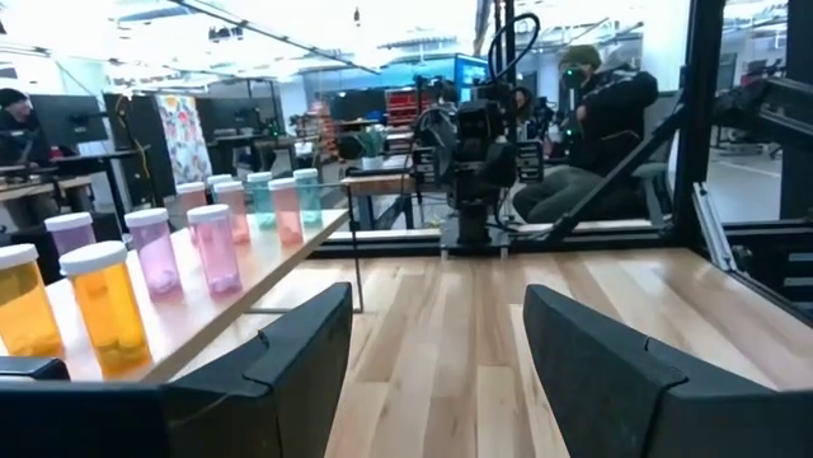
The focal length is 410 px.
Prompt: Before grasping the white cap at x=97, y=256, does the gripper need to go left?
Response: Yes

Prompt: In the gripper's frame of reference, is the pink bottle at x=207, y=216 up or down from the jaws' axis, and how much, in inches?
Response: Go 1.0 inches down.

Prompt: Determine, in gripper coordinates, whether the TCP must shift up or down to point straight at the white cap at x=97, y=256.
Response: The gripper should go down.

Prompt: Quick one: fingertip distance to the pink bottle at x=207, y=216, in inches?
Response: The pink bottle at x=207, y=216 is 8.2 inches away.

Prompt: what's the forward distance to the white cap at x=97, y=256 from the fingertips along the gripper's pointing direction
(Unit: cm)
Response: I'd say 7.9 centimetres.

